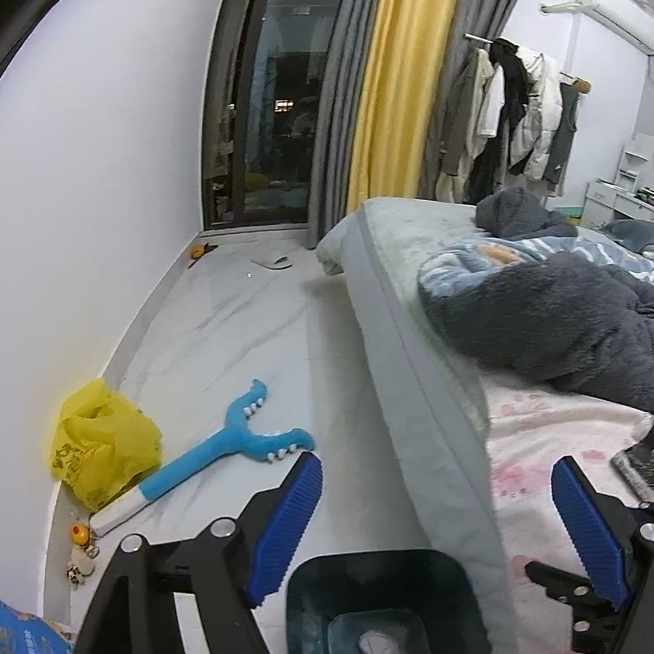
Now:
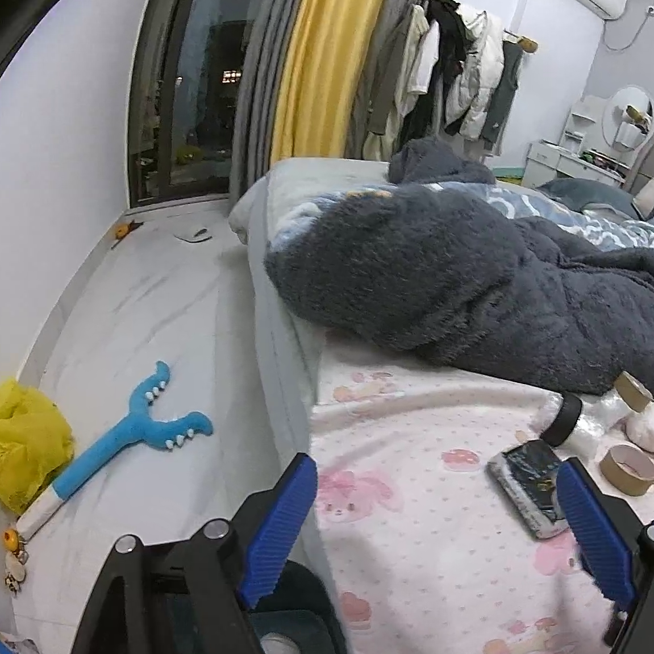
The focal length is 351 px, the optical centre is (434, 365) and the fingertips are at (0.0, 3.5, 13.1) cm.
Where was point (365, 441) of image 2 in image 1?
[530, 444]
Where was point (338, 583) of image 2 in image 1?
[509, 550]
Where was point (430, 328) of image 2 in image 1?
[570, 363]
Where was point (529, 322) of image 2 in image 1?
[630, 360]
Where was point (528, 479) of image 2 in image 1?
[639, 468]
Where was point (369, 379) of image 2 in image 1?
[526, 399]
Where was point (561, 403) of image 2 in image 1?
[653, 419]
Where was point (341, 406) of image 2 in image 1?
[510, 418]
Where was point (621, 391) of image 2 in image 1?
out of view
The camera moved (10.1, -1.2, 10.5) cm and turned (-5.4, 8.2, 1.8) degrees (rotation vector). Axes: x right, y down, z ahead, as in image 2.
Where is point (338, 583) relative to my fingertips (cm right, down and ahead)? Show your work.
Match in image 1: (509, 550)
Lens distortion: too large to triangulate
Depth by eye ≈ 20.9 cm
Right of the camera ≈ -6.8 cm
Down from the camera ≈ 15.6 cm
Offset = (right, down, depth) − fingertips = (-6.8, 15.6, 20.9) − (0.0, 3.5, 13.1) = (-6.8, 12.1, 7.8) cm
If I closed now, would that point be between the fingertips? no
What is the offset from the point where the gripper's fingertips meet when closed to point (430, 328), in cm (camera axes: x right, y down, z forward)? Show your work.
Match in image 1: (570, 363)
Lens distortion: too large to triangulate
Depth by eye ≈ 28.6 cm
Right of the camera = (x − centre x) × depth / focal length = (430 − 434) × 28.6 / 351 = -0.3 cm
Down from the camera = (y − centre y) × depth / focal length = (328 − 365) × 28.6 / 351 = -3.0 cm
Offset = (right, down, depth) − fingertips = (-0.3, -3.0, 28.6) − (0.0, 3.5, 13.1) = (-0.3, -6.5, 15.5) cm
If I closed now, would that point be between the fingertips? no
